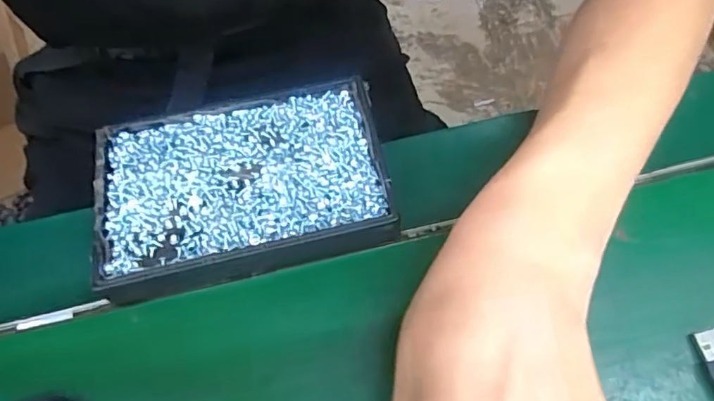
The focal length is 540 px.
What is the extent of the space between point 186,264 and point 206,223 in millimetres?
24

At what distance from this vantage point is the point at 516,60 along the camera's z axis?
1165mm

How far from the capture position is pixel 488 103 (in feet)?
3.703

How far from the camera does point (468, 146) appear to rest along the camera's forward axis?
27.6 centimetres

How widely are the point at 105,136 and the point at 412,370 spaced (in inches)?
7.76

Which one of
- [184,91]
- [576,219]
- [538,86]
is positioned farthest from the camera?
[538,86]

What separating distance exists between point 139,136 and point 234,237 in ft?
0.264

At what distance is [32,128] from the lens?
1.466 ft

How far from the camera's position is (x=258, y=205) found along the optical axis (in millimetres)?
262

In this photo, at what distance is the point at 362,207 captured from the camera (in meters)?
0.256

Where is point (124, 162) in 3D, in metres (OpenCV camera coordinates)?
(-0.114, -0.019, 0.277)

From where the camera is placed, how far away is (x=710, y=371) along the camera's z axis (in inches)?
8.81

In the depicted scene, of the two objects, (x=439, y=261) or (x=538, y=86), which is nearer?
(x=439, y=261)

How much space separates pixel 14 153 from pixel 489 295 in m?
1.159

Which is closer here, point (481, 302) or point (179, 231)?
point (481, 302)

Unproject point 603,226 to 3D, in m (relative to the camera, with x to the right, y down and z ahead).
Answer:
(0.094, 0.010, 0.202)

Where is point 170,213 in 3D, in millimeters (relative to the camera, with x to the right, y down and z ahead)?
(-87, 6, 264)

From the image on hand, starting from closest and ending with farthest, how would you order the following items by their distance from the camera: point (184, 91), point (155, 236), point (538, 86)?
point (155, 236) < point (184, 91) < point (538, 86)

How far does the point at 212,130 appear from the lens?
28.2cm

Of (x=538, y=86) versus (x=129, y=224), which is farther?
(x=538, y=86)

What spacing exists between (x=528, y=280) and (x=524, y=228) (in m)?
0.018

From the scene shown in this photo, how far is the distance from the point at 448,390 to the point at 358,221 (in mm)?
101

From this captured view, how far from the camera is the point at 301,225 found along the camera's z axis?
25.5 cm
